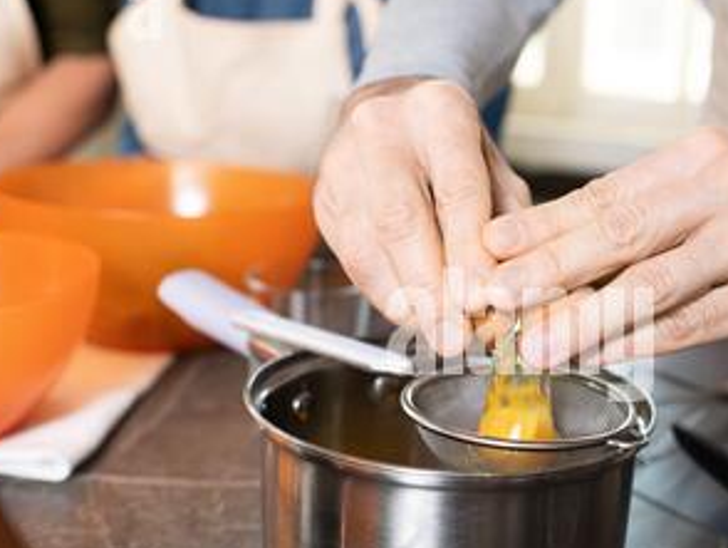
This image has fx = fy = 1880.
distance from the stainless steel pot at (424, 534) to the metal sieve at (568, 397) is roughly 139 millimetres
